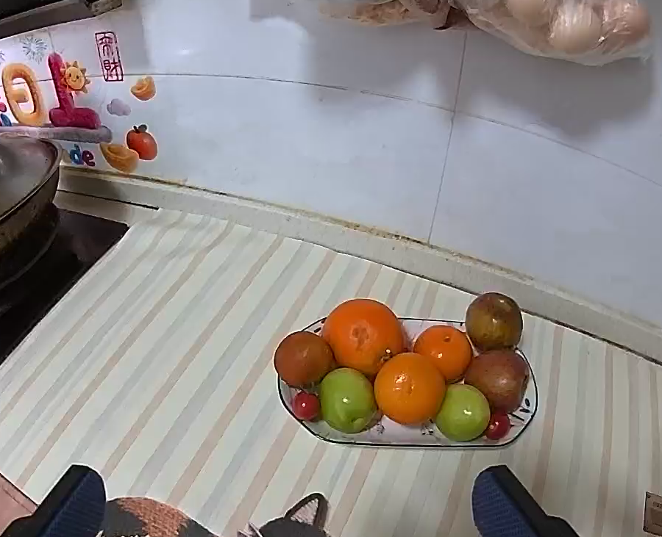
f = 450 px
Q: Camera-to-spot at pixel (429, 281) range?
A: ~59.0 centimetres
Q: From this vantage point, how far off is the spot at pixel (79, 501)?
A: ~8.3 centimetres
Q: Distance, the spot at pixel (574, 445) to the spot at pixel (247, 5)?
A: ~60.2 centimetres
